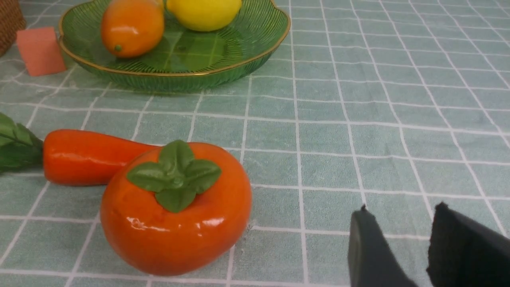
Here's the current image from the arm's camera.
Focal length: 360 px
Q1. Suppose the persimmon at [176, 202] and a cup placed at the exact middle of the image trade positions. Which way does the cup travel, left or right?
A1. left

Q2. Sweeping sideways from the photo's centre, which direction gets you to the edge without ever passing the basket at [13, 22], right or left?
A2. right

Q3. Going from the bottom of the image toward the top, which do you get to later: the yellow lemon at [204, 15] or the persimmon at [176, 202]?
A3. the yellow lemon

Q4. In a horizontally flipped print of this photo, which half, left or right, should you tell a friend to check for the persimmon at [176, 202]?
A4. right

